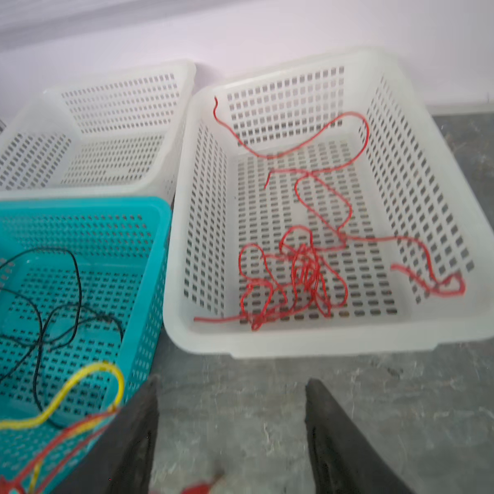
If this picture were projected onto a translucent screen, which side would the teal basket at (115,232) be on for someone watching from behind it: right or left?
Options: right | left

right

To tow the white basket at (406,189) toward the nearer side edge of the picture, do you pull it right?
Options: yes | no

yes

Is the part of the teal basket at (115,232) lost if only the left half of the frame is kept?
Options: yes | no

no

